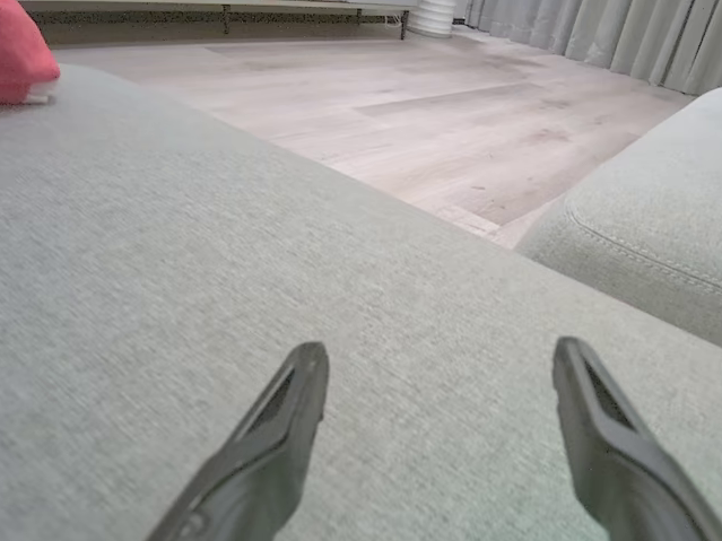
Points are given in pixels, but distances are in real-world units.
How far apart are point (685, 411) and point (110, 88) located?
1.299 ft

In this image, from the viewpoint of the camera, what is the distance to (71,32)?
81.04 inches

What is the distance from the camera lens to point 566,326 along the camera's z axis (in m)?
0.217

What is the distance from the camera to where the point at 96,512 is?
0.393ft

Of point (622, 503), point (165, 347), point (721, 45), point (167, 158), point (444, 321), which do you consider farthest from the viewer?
point (721, 45)

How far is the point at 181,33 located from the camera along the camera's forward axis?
230.9cm

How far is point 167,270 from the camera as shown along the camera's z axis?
20.4cm

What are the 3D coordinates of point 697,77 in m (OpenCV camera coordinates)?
(1.860, -1.080, 2.952)

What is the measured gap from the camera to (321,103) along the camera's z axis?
176.9 cm

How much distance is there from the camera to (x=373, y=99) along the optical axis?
6.163ft

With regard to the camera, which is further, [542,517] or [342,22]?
[342,22]

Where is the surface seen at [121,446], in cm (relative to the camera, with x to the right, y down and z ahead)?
(-5.6, 4.2, 13.5)

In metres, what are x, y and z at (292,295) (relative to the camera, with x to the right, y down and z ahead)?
(-0.024, 0.009, 0.201)

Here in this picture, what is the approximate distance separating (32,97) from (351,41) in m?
2.505

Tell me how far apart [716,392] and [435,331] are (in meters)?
0.108

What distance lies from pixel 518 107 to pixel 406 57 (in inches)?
28.18

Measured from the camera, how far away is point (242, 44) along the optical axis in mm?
2277

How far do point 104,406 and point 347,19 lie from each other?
332.2 cm

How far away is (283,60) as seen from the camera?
2152mm

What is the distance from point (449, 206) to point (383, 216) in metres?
0.971

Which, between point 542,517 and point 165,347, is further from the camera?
point 165,347

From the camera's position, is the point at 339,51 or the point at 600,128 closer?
the point at 600,128

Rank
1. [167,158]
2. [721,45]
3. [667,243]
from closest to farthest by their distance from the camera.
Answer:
1. [167,158]
2. [667,243]
3. [721,45]
